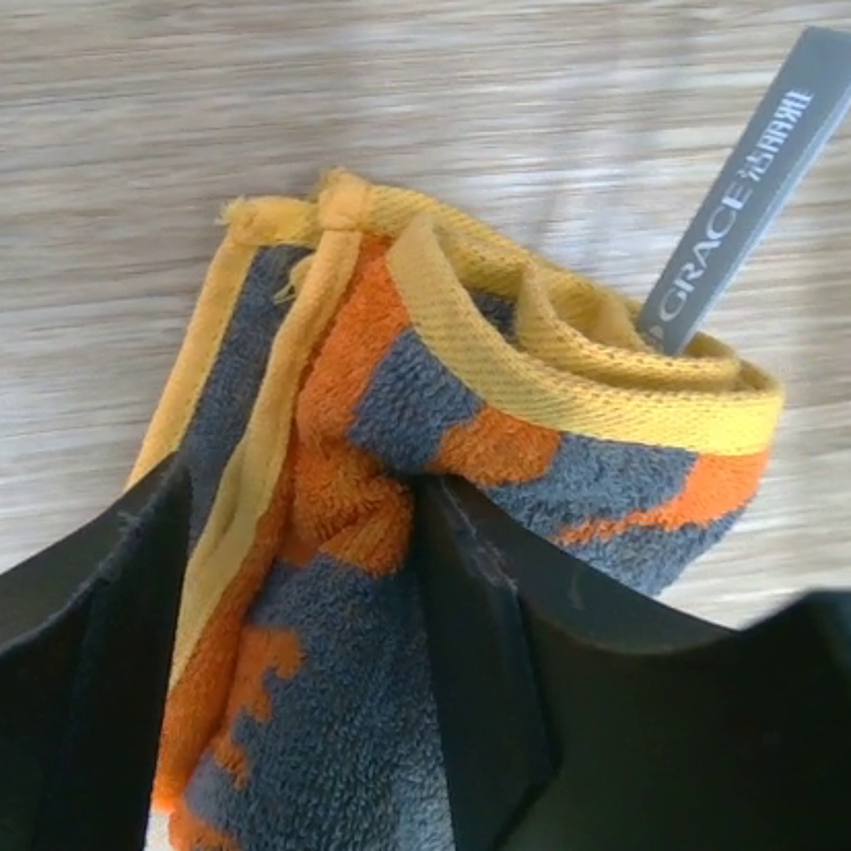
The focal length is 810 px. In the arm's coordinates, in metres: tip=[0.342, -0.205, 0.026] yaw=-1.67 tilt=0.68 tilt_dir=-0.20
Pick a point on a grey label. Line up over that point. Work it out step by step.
Grey label: at (823, 77)
Where the gripper would land: (309, 480)
Offset right in the image: about 0.077 m
Offset up in the image: about 0.069 m
Image right, in the arm's axes = (cos(yaw), sin(yaw)) = (cos(-1.67), sin(-1.67)) = (-0.099, -0.995)
Image up, in the arm's axes = (-sin(yaw), cos(yaw)) = (0.995, -0.099)
Move = offset right * image right + offset up * image up = 0.077 * (-0.099, -0.995) + 0.069 * (0.995, -0.099) = (0.061, -0.083) m
New position = tip + move = (0.342, -0.205) + (0.061, -0.083) = (0.403, -0.288) m
Distance to move = sqrt(0.061^2 + (-0.083)^2) = 0.103 m
Lined up before the move (within 0.02 m)? 0.103 >= 0.02, so no
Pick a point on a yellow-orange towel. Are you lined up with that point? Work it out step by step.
Yellow-orange towel: at (373, 345)
Where the gripper would land: (309, 480)
Offset right in the image: about 0.009 m
Offset up in the image: about 0.028 m
Image right, in the arm's axes = (cos(yaw), sin(yaw)) = (cos(-1.67), sin(-1.67)) = (-0.099, -0.995)
Image up, in the arm's axes = (-sin(yaw), cos(yaw)) = (0.995, -0.099)
Move = offset right * image right + offset up * image up = 0.009 * (-0.099, -0.995) + 0.028 * (0.995, -0.099) = (0.027, -0.012) m
New position = tip + move = (0.342, -0.205) + (0.027, -0.012) = (0.369, -0.217) m
Distance to move = sqrt(0.027^2 + (-0.012)^2) = 0.030 m
Lined up (within 0.02 m)? 0.030 >= 0.02, so no
